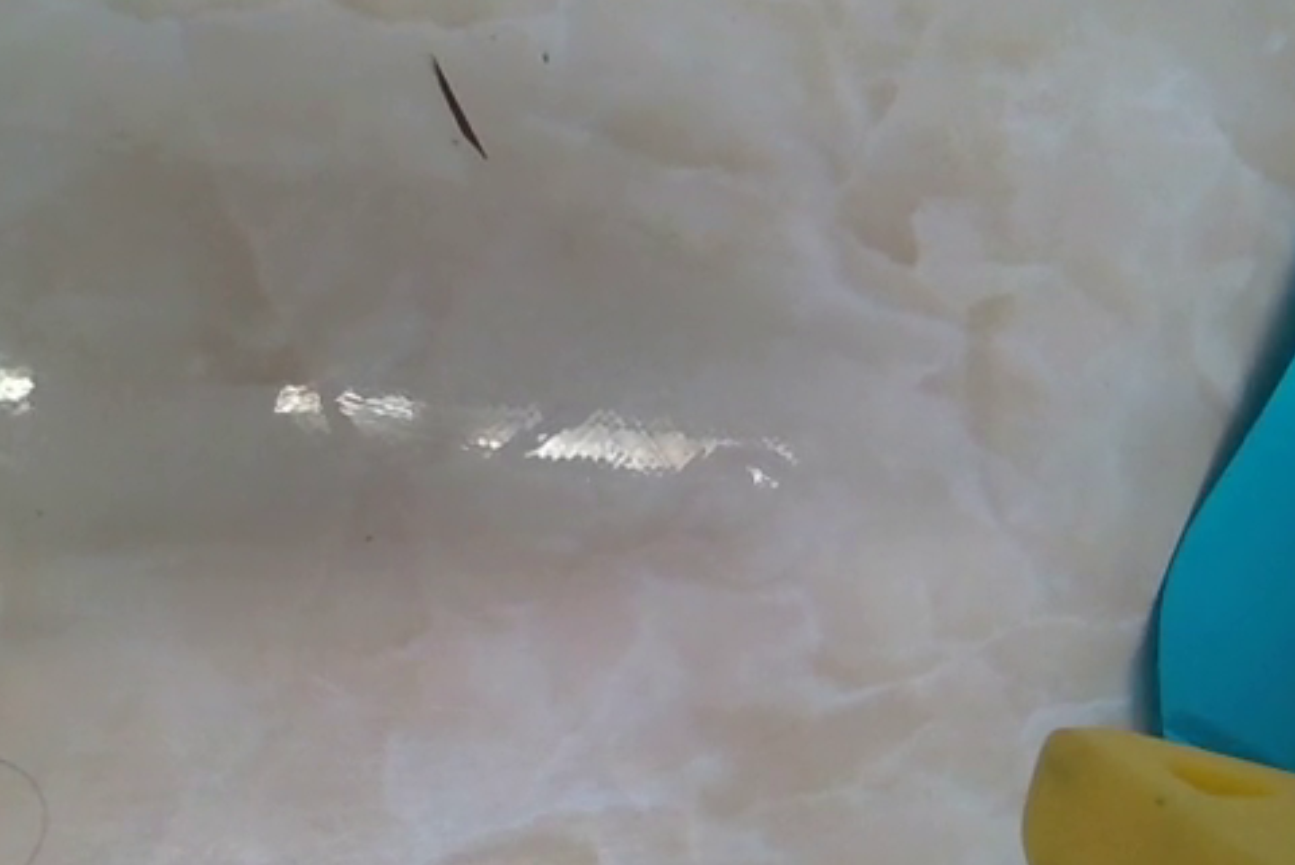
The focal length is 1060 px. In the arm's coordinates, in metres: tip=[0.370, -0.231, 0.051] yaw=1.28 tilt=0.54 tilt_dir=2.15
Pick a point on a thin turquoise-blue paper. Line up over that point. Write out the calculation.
Thin turquoise-blue paper: at (1269, 588)
Spot straight below the gripper: (391, 656)
Offset right in the image ≈ 0.140 m
Offset up in the image ≈ 0.000 m
Image right, in the arm's axes = (cos(yaw), sin(yaw)) = (cos(1.28), sin(1.28)) = (0.287, 0.958)
Image up, in the arm's axes = (-sin(yaw), cos(yaw)) = (-0.958, 0.287)
Move = offset right × image right + offset up × image up = 0.140 × (0.287, 0.958) + 0.000 × (-0.958, 0.287) = (0.040, 0.134) m
Goal = tip + move = (0.370, -0.231) + (0.040, 0.134) = (0.410, -0.097) m
Distance to move = √(0.040² + 0.134²) = 0.140 m
Lined up to begin with (within 0.02 m)? 0.140 ≥ 0.02, so no
